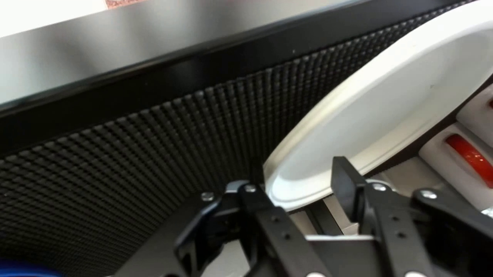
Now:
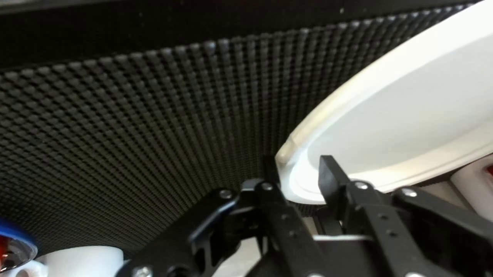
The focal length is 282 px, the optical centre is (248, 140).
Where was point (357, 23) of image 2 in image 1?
[307, 57]
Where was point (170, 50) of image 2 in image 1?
[169, 102]
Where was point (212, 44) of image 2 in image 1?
[201, 92]
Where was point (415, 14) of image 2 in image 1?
[349, 42]
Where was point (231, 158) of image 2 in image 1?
[226, 173]
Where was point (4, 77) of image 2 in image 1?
[43, 146]
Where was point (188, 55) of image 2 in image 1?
[183, 103]
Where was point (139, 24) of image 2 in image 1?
[145, 90]
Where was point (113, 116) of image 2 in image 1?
[127, 159]
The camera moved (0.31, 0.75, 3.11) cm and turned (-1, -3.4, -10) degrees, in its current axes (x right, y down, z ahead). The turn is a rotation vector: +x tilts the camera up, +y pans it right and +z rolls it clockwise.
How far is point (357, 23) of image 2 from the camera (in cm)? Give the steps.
Match in image 1: (307, 57)
Lens distortion: small
Corrected for the turn = (307, 57) rotated by (1, 3.4, 10) degrees = (339, 64)
Disparity in y = 64 - 23 = 41 px
Pixels from centre = 64 - 140 = -76 px
Depth = (focal length × move down - pixels from centre × move ahead) / disparity = (282 × 0.75 - (-76) × 3.11) / 41 = (211.5 - (-236.36)) / 41 = 447.86 / 41 = 10.9 cm
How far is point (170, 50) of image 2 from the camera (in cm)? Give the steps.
Match in image 1: (169, 102)
Lens distortion: small
Corrected for the turn = (169, 102) rotated by (1, 3.4, 10) degrees = (195, 86)
Disparity in y = 86 - 50 = 36 px
Pixels from centre = 86 - 140 = -54 px
Depth = (focal length × move down - pixels from centre × move ahead) / disparity = (282 × 0.75 - (-54) × 3.11) / 36 = (211.5 - (-167.94)) / 36 = 379.44 / 36 = 10.5 cm
